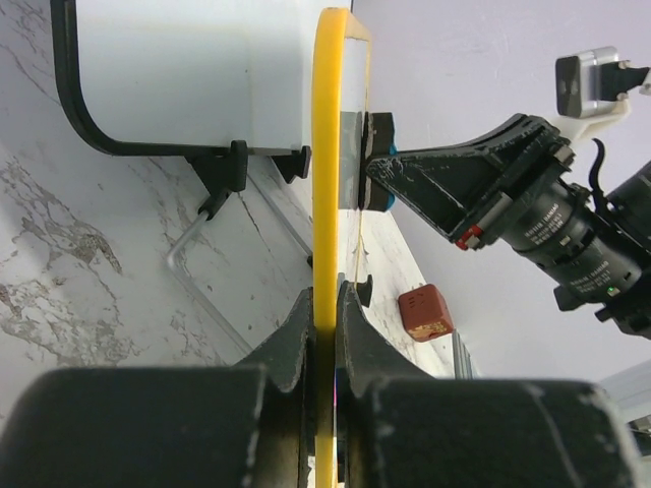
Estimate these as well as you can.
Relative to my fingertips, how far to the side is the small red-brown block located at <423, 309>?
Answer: Estimate: 12.9cm right.
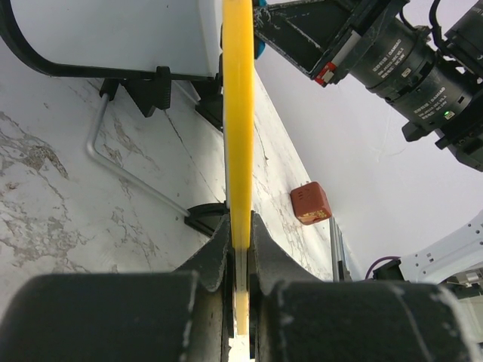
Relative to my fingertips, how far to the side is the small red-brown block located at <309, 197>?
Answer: Estimate: 11.9cm right.
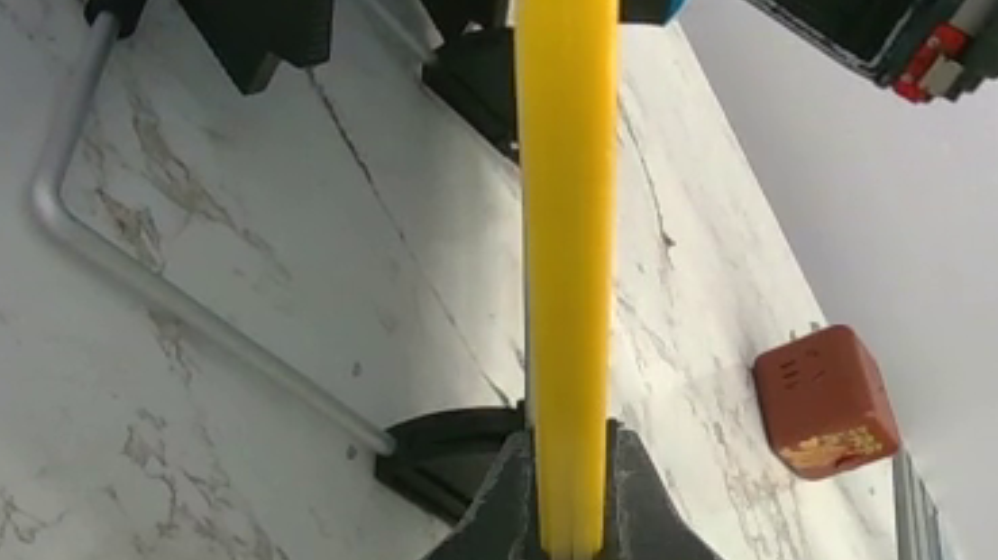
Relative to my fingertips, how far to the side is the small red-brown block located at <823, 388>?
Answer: Estimate: 12.2cm right.
